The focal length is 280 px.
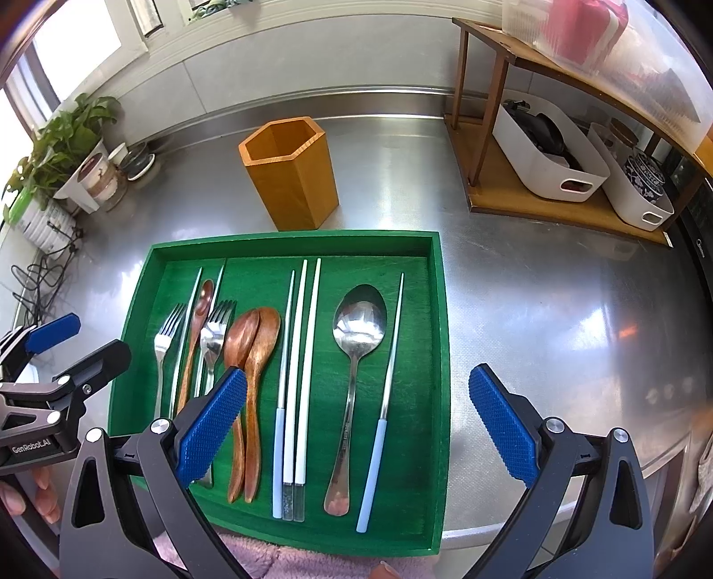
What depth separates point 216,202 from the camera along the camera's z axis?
0.342m

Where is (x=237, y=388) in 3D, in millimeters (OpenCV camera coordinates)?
(-46, 37, 96)

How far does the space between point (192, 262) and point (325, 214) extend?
16.9 centimetres

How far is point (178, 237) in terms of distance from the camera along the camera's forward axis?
1.062ft

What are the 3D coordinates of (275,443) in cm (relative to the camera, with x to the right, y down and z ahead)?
(-6.6, 12.3, 19.3)

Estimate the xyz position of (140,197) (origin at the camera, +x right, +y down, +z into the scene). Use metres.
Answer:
(-0.423, -0.187, 0.390)

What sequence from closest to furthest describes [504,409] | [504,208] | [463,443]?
[504,409] → [463,443] → [504,208]

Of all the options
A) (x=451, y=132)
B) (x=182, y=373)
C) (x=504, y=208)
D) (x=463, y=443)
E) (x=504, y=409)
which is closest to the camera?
(x=504, y=409)

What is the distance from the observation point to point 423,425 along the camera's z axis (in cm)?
19.6

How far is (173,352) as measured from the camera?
0.233 m

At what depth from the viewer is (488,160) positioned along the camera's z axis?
0.323 metres

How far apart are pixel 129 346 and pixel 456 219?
396mm

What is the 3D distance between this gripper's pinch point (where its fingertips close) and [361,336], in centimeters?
9.0

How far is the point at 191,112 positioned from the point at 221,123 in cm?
8.3

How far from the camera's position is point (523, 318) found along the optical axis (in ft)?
0.775

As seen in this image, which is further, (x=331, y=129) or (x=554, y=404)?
(x=331, y=129)

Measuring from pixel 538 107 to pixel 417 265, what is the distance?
0.406 m

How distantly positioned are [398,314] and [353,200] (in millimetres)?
157

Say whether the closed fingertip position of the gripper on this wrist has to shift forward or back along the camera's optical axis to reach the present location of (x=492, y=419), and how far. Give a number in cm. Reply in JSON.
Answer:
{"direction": "back", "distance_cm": 4.6}

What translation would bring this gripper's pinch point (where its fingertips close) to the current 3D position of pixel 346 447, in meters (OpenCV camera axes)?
(-0.008, 0.085, 0.062)

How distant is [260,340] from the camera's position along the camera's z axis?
0.714 ft

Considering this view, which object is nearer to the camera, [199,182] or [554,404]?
[554,404]

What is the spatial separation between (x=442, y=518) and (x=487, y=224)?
295mm

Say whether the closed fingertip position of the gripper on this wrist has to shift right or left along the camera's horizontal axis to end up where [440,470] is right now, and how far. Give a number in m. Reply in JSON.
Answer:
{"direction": "right", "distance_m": 0.057}

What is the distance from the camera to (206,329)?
22.8 centimetres

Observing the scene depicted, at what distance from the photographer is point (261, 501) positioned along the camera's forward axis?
0.566 feet

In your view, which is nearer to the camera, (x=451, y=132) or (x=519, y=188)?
(x=519, y=188)
